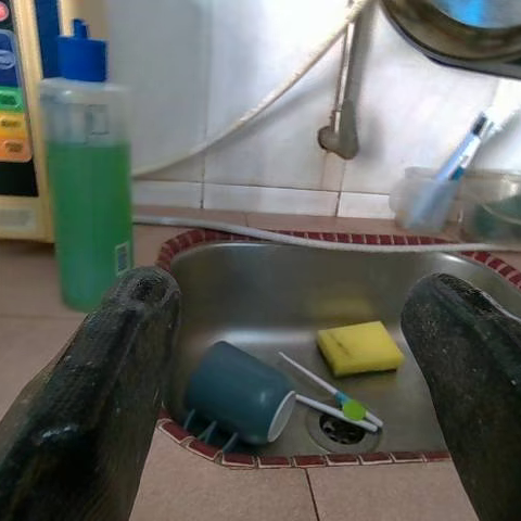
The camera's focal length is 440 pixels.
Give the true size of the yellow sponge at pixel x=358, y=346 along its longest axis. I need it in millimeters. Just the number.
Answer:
99
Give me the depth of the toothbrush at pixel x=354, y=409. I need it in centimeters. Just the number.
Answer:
49.6
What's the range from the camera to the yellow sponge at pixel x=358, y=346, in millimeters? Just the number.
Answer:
562
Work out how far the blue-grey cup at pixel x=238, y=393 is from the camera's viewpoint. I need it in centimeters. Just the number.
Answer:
43.1
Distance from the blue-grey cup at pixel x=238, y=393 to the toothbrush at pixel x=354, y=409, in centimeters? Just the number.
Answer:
15.0
